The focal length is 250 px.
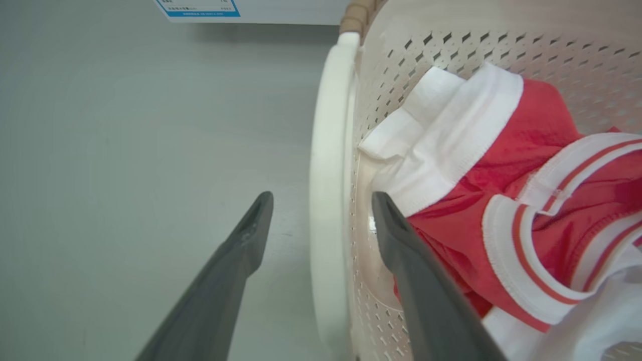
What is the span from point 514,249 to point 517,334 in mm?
56

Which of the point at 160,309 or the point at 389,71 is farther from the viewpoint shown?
the point at 160,309

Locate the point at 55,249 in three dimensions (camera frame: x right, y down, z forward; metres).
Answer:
(-0.271, 0.059, 0.234)

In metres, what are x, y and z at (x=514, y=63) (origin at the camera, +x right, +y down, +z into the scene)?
(0.133, -0.089, 0.162)

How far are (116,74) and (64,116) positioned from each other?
0.071 meters

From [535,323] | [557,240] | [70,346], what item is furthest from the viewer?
[70,346]

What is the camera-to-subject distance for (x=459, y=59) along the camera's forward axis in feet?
0.535

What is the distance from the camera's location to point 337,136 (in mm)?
77

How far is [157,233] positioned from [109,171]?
0.086 metres

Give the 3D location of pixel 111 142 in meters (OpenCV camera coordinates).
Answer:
(-0.222, -0.052, 0.249)

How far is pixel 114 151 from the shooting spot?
0.815ft

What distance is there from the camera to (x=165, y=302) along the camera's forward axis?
0.230 metres

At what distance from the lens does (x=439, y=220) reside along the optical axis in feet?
0.502

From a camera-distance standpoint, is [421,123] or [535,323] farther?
[421,123]

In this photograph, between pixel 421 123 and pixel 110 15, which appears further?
pixel 110 15

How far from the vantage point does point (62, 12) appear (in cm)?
26.5

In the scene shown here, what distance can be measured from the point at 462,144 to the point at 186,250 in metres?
0.254

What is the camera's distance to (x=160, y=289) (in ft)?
0.760

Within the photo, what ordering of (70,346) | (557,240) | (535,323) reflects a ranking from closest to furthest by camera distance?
(535,323) → (557,240) → (70,346)

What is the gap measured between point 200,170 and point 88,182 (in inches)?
4.68

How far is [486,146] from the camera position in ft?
0.501

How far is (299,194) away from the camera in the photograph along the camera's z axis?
0.248 m

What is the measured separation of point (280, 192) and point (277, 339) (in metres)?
0.140
